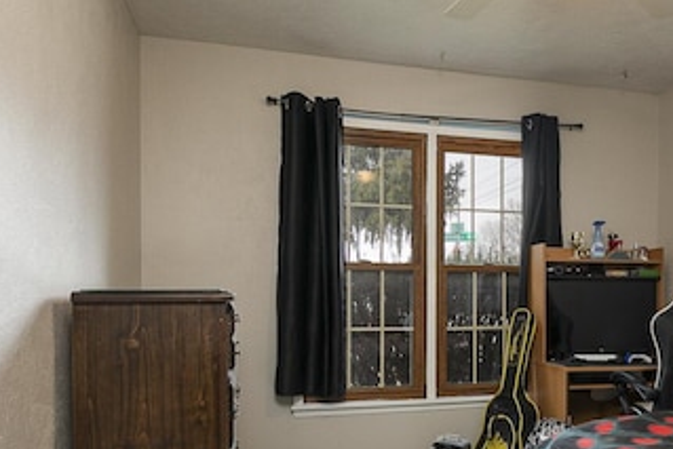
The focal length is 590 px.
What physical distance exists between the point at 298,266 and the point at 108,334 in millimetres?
1526

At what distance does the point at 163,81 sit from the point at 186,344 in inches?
78.1

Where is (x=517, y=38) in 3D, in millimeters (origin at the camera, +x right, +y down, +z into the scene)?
(1003, -992, 3235)

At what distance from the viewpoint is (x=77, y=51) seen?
7.57ft

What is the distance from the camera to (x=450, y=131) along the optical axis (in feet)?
12.2

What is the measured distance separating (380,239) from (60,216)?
1975 mm

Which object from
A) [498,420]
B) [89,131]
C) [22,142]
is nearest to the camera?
[22,142]

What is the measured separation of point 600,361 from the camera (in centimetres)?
319

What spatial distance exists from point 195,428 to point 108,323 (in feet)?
1.38

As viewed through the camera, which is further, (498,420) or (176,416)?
(498,420)

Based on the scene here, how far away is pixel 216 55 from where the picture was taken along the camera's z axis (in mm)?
3580

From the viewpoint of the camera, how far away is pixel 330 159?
3.48m

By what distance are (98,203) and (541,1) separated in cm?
213

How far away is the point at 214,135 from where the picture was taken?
352 centimetres

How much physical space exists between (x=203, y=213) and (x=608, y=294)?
8.07 ft

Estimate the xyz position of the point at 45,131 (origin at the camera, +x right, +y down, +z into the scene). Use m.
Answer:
(-0.81, -0.25, 1.93)

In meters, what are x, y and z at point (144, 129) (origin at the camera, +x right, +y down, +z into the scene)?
(-0.98, -0.47, 3.48)

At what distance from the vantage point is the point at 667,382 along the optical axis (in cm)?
219

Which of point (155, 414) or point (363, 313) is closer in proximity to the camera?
point (155, 414)

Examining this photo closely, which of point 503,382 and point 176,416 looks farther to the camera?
point 503,382

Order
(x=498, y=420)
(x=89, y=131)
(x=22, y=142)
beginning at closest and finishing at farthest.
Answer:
1. (x=22, y=142)
2. (x=89, y=131)
3. (x=498, y=420)

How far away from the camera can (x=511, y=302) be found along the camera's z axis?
12.0ft

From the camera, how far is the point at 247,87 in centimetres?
358
